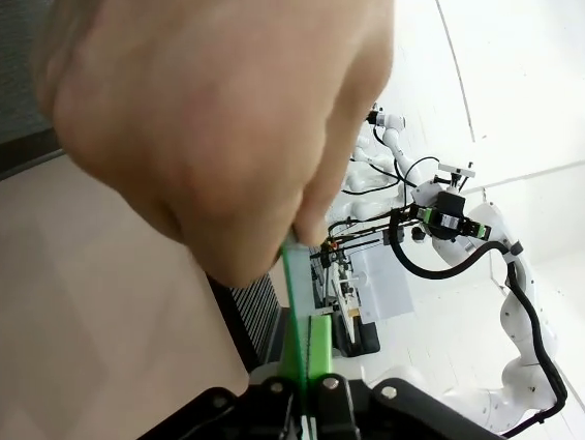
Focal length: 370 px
Prompt: Work out how far the surface at (x=248, y=48) is from the camera's viewpoint. Answer in meters. Just the number.
Response: 0.08

Prompt: Work out how far the surface at (x=541, y=277) is from the camera's viewpoint. Answer in meters. Just the number.
Response: 3.95

Prompt: Work out how far the surface at (x=570, y=51) is from the camera's viewpoint. Answer in meters. Just the number.
Response: 3.33

Prompt: Work out how far the surface at (x=512, y=154) is from the camera's viewpoint. Answer in meters. Just the number.
Response: 3.87

Prompt: Work out how far the surface at (x=527, y=187) is from the camera's viewpoint. Answer in meters. Just the number.
Response: 3.97

Prompt: Work out how far the surface at (x=37, y=178) is from the camera's viewpoint. Answer in meters. Just the number.
Response: 0.22

